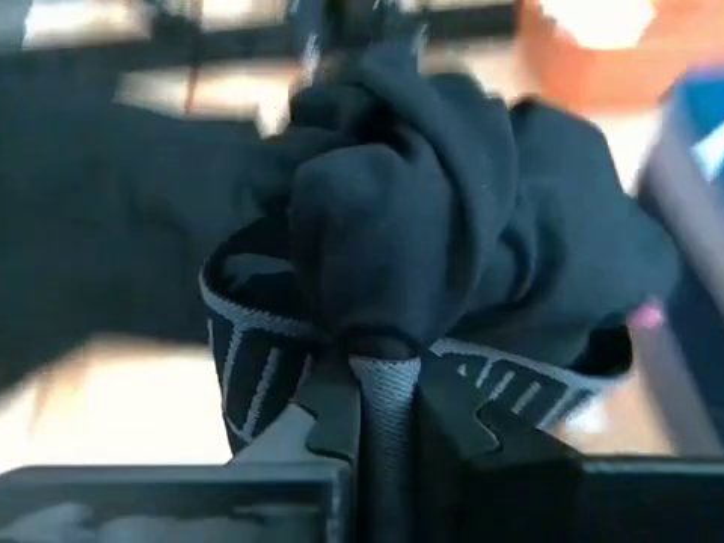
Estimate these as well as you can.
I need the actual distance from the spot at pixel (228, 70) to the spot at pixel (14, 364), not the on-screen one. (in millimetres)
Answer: 346 mm
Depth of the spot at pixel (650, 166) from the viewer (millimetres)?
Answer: 281 mm
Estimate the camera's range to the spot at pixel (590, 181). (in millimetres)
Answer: 120 mm
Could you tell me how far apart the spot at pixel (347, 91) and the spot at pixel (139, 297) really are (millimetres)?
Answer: 236 mm
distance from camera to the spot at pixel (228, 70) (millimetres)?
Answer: 489 mm
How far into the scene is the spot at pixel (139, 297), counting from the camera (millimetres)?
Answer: 291 mm
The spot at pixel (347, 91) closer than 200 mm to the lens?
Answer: yes
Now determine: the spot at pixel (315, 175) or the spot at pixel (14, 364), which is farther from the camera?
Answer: the spot at pixel (14, 364)
